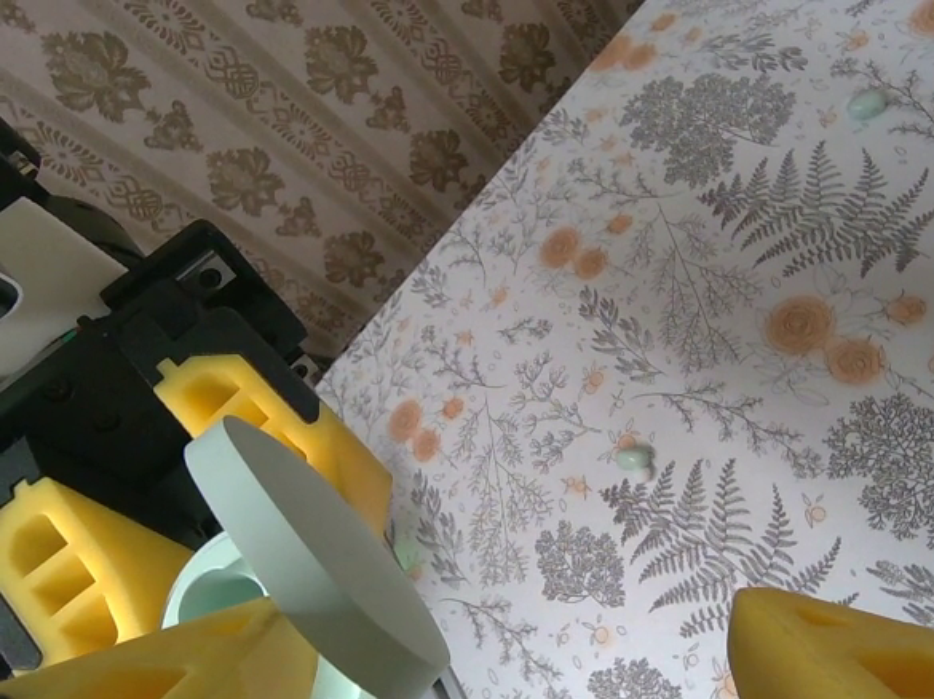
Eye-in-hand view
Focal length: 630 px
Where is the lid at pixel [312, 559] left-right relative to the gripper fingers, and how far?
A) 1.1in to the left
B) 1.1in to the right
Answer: A) 1.1in to the left
